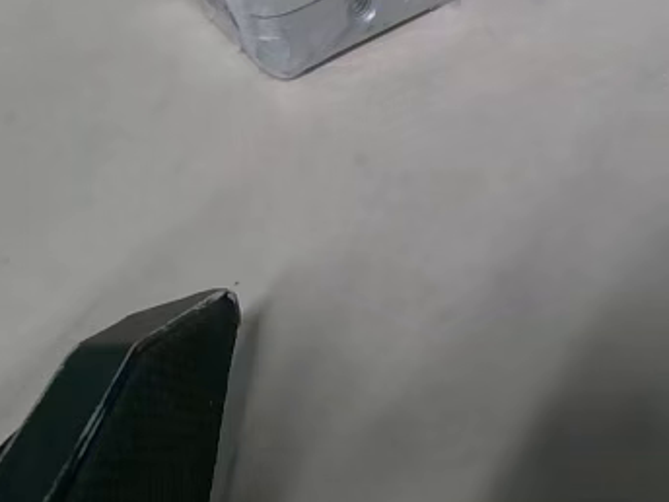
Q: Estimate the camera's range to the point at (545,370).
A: About 100 mm
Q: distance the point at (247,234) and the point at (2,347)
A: About 39 mm
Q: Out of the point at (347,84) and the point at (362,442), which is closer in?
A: The point at (362,442)
